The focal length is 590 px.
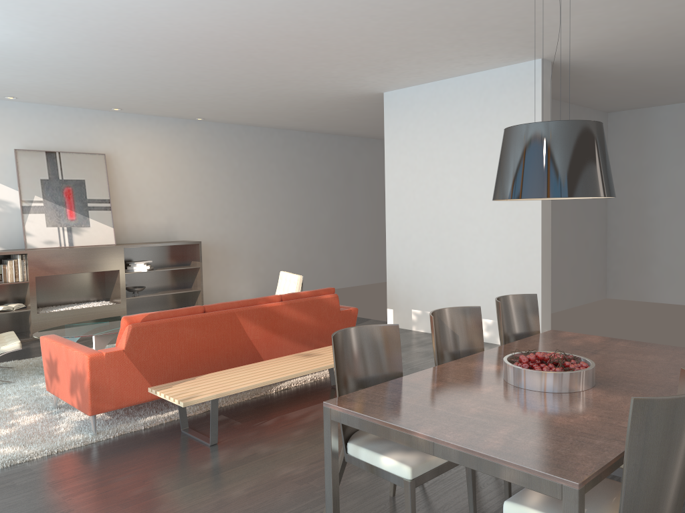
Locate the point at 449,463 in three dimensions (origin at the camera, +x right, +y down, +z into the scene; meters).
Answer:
(0.48, 0.96, 2.68)

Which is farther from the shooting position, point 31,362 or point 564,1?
point 31,362

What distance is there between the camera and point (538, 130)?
8.77 ft

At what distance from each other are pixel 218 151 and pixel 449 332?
7.49m

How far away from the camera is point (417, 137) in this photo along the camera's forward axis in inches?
296

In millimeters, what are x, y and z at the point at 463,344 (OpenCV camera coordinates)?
(737, 568, 3620)

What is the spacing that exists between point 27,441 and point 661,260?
361 inches

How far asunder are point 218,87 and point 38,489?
5.25 metres

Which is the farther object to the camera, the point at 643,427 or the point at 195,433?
the point at 195,433

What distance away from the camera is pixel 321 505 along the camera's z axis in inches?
124

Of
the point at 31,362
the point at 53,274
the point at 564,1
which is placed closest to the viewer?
the point at 564,1

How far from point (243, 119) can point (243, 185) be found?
1213 mm

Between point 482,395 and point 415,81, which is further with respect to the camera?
point 415,81

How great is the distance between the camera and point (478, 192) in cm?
693

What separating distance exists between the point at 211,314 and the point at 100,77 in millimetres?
3684

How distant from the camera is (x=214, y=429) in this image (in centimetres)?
400

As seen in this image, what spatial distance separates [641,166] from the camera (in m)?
9.64

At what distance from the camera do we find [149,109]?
8.75 m

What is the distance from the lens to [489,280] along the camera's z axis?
6.90 metres

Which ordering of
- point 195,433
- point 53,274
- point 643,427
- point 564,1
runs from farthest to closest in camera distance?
point 53,274 > point 564,1 > point 195,433 > point 643,427

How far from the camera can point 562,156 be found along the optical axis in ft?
8.61

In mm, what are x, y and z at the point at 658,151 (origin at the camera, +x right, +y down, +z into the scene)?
(5037, -1586, 9453)

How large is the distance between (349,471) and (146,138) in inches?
283
